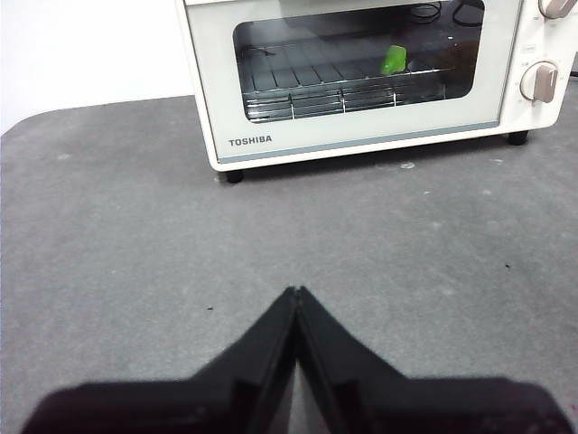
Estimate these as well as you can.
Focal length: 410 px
camera range to the oven located at <362, 82> (centimeters): 38.7
line length the point at <154, 380> to the oven located at <362, 82> (centimeters): 30.3
depth order the point at <264, 151> vs the point at <176, 147> - farther: point at <176, 147>
the point at <298, 233> / the point at <532, 167> distance (centimeters): 25.2
the point at <557, 393> z-depth (centimeters): 22.0
far object the point at <532, 167> vs the point at <298, 233>: point at <532, 167>
the point at <187, 169> depth (centimeters): 47.8
measured depth of the point at <154, 380> (centimeters): 24.8
